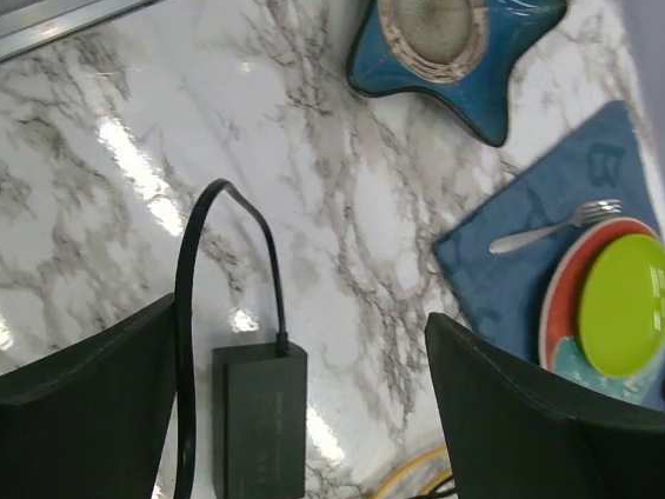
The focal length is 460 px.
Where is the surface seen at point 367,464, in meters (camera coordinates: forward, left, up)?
(0.380, -0.030, -0.180)

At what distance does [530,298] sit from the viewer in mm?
434

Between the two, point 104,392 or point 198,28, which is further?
point 198,28

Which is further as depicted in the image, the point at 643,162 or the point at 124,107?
the point at 643,162

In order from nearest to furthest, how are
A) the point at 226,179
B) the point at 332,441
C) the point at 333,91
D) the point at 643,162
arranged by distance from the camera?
1. the point at 226,179
2. the point at 333,91
3. the point at 332,441
4. the point at 643,162

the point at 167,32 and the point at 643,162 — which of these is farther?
the point at 643,162

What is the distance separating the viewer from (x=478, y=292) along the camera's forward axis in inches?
15.94

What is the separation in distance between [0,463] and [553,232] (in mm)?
464

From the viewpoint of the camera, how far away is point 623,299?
0.48 m

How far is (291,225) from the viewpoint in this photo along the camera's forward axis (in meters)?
0.33

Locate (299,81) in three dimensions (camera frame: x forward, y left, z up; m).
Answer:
(0.328, 0.023, 0.118)

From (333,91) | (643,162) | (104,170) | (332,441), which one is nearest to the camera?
(104,170)

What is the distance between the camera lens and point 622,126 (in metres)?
0.48

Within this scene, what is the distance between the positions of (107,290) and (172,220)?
59mm

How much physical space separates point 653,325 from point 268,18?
49.8cm

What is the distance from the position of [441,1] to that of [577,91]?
185 millimetres

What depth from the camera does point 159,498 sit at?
0.999 ft

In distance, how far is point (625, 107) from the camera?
1.603 ft

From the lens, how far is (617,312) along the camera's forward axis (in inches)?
18.80

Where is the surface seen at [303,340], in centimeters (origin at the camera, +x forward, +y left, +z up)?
(34.4, 2.2, -6.9)

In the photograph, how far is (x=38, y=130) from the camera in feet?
0.85

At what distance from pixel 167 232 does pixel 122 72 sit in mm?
99

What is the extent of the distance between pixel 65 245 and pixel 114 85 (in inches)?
3.95
